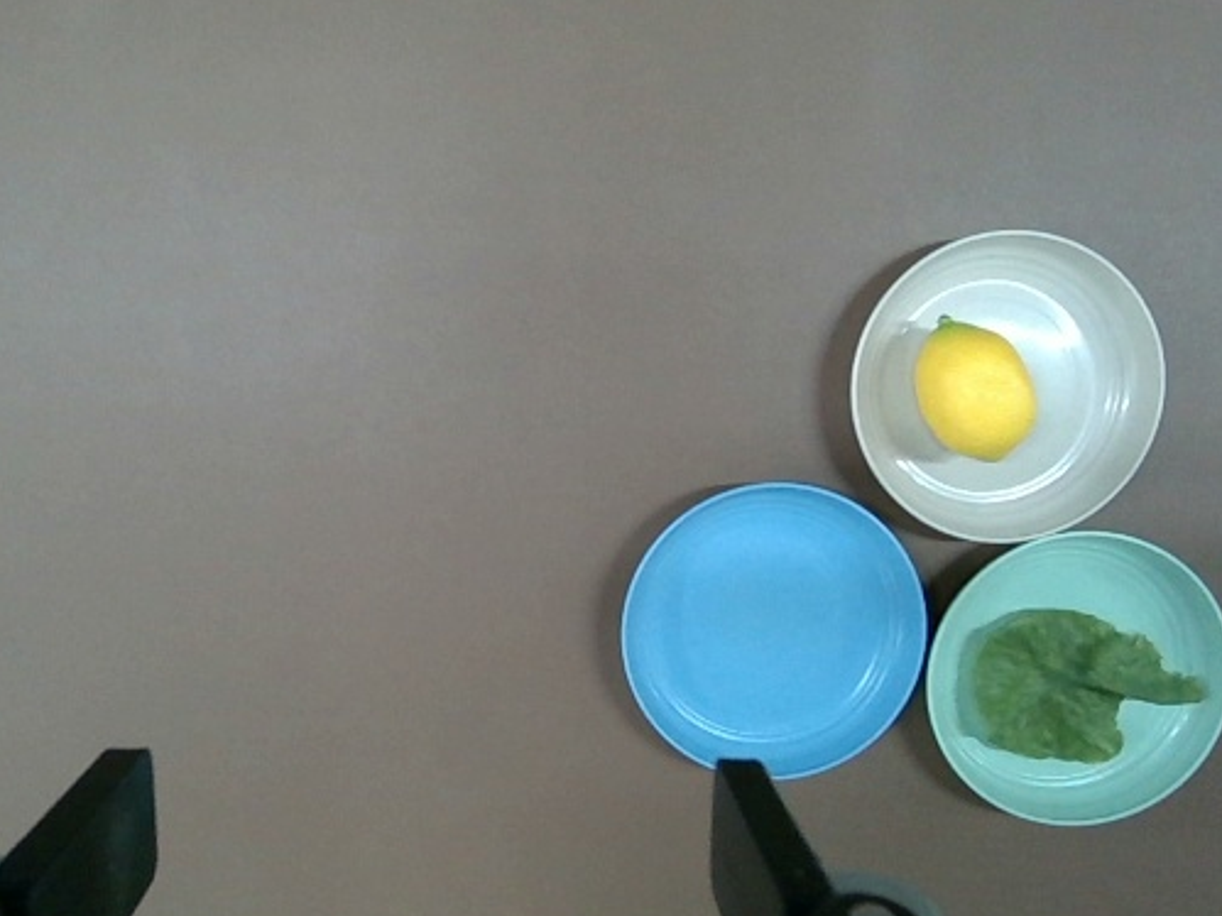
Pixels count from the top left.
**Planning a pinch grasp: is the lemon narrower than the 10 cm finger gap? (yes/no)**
Yes.

